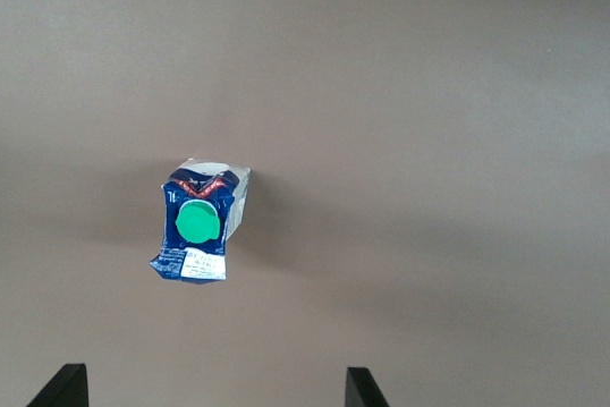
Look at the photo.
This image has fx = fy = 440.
Q1. Should the green cap at (197, 221) go left or right if it is to be horizontally centred in this photo?
Options: right | left
A1. right

Q2. Does the green cap at (197, 221) stay within the width that fits between gripper fingers opened to 20 mm?
Options: No | Yes
A2. No

